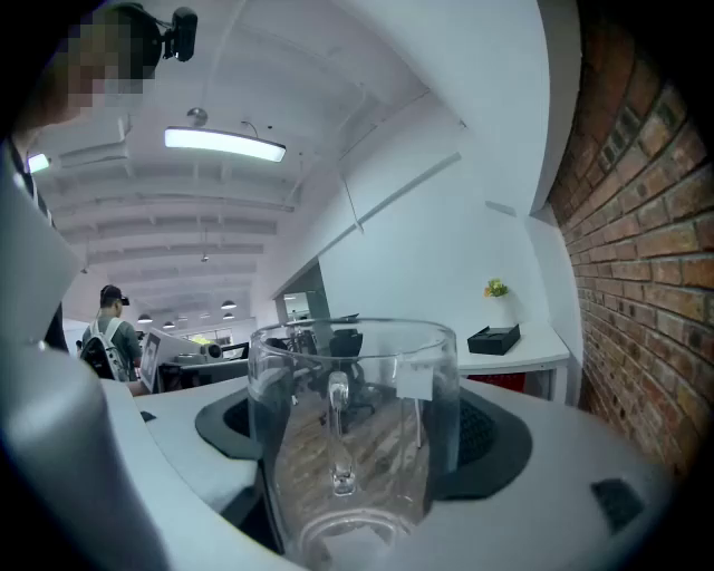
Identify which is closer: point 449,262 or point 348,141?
point 449,262

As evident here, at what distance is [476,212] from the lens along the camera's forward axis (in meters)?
1.04

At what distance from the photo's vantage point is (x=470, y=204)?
1.06m

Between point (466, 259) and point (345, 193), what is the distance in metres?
1.60

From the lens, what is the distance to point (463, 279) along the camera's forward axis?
3.828 feet

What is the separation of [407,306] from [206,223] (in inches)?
160.49

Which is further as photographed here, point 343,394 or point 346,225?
point 346,225

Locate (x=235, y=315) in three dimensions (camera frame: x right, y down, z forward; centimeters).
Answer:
(-446.6, 100.7, 539.1)

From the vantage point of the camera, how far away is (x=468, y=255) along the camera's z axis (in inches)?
44.36

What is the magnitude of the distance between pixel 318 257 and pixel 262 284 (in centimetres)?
349.2

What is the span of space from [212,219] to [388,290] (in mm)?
3809

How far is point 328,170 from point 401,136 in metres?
1.21

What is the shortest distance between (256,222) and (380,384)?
440.0 centimetres

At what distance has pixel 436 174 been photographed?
1.21 meters

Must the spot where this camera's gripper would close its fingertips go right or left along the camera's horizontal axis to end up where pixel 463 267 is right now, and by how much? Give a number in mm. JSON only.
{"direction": "right", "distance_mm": 815}

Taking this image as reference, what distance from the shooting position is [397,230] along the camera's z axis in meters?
1.56

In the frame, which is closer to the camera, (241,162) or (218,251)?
(241,162)

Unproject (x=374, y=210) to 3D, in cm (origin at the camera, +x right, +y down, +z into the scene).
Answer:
(18.0, -82.5, 169.6)

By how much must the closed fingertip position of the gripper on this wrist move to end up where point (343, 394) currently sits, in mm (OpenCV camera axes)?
(1, -10, -45)

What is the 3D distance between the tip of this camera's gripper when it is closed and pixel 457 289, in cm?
135.2

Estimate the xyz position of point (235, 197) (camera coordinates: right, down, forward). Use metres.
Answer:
(-1.967, -1.457, 2.197)

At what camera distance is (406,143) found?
4.254ft

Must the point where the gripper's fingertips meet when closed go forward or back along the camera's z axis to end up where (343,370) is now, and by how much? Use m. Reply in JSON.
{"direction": "back", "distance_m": 0.043}

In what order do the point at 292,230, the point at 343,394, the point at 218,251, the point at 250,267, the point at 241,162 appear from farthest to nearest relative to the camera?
the point at 250,267
the point at 218,251
the point at 292,230
the point at 241,162
the point at 343,394

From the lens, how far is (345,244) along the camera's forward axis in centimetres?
213.2

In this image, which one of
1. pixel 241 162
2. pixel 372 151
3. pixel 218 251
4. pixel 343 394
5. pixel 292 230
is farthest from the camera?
pixel 218 251

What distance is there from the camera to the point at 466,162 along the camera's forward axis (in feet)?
2.97
